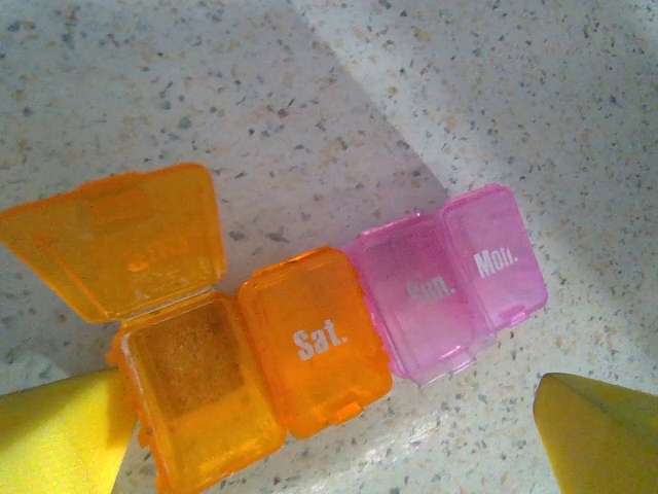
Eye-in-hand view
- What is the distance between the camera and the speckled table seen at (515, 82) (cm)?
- 15.6 centimetres
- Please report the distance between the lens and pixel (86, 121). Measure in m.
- 0.105 metres
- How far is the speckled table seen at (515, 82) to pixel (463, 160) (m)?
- 0.044 metres
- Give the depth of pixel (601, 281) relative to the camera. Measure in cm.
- 15.8 centimetres
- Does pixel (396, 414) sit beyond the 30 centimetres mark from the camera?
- no
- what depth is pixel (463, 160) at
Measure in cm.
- 14.3 centimetres
